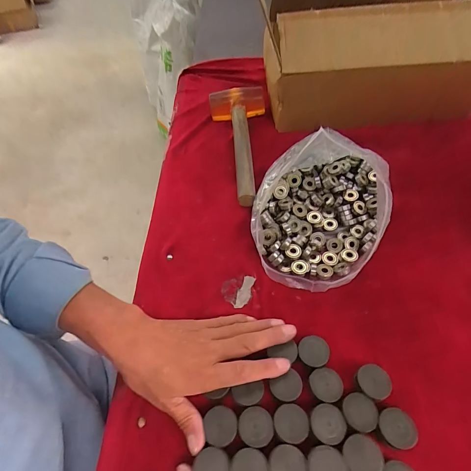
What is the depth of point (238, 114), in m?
0.525
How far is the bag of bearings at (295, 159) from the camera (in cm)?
43.9
